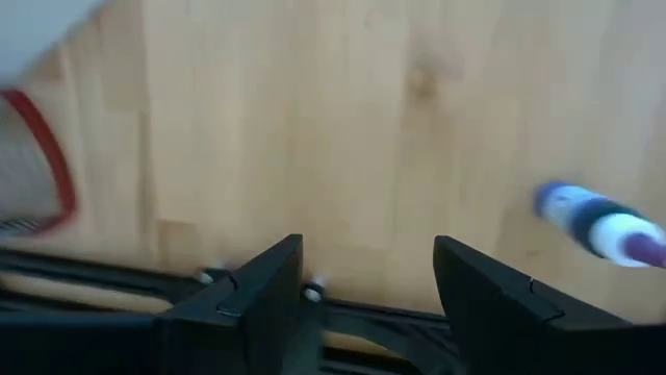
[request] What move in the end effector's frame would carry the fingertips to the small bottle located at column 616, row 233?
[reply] 14.6cm right, 3.1cm down, 7.1cm forward
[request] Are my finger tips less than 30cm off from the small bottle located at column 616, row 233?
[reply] yep
